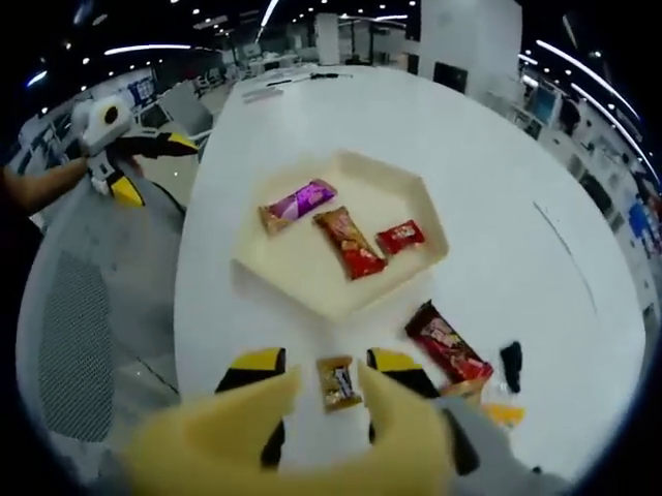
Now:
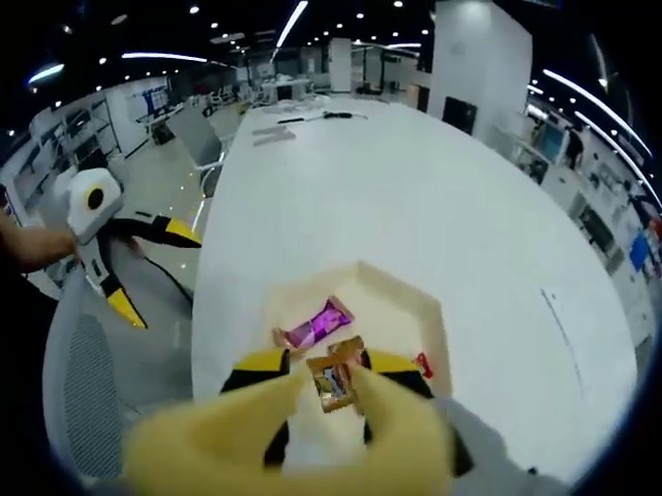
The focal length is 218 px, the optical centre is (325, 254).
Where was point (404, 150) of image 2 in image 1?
[388, 95]
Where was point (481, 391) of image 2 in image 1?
[487, 273]
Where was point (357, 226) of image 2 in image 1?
[341, 141]
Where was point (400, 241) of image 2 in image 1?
[383, 149]
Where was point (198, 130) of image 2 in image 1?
[189, 106]
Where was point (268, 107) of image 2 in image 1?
[256, 78]
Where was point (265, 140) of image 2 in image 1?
[255, 98]
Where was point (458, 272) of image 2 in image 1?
[442, 172]
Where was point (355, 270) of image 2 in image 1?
[339, 161]
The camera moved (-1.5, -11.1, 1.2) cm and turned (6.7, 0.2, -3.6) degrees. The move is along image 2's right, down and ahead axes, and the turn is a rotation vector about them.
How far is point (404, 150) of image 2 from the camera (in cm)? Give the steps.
In image 1: (388, 95)
Lens distortion: too large to triangulate
Depth ≈ 59.8 cm
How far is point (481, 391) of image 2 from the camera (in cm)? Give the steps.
In image 1: (487, 273)
Lens distortion: too large to triangulate
Depth ≈ 17.1 cm
